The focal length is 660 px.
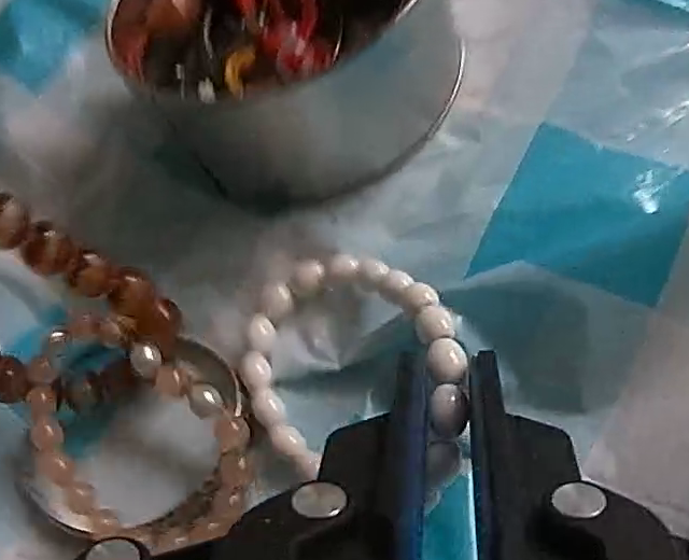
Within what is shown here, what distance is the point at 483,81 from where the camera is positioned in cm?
18.7

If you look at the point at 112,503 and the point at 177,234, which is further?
the point at 177,234

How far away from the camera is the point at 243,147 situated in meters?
0.17

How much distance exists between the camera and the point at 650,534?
0.07 meters

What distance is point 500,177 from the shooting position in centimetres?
16.9

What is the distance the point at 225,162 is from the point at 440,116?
63 mm

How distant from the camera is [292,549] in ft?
0.24

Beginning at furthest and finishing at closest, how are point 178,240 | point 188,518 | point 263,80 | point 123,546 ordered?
point 178,240 → point 263,80 → point 188,518 → point 123,546

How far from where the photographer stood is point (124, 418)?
0.540 ft

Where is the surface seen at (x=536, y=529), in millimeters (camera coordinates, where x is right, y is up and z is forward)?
(23, -31, 76)

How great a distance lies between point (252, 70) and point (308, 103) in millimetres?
34

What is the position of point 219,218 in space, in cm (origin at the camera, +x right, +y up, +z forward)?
(-3.7, 1.8, 19.2)

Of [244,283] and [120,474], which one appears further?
[244,283]

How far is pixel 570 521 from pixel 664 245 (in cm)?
8.2

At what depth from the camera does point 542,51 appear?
0.603 feet

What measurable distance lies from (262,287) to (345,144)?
4.3 centimetres

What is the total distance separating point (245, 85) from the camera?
0.568 ft

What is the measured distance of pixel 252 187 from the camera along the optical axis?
184mm

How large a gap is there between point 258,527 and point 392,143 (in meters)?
0.12

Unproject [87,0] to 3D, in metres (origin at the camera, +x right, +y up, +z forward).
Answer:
(-0.102, 0.103, 0.225)

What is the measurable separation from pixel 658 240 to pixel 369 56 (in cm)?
7.8

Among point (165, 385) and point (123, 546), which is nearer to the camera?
point (123, 546)

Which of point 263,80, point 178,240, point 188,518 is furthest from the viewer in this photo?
point 178,240
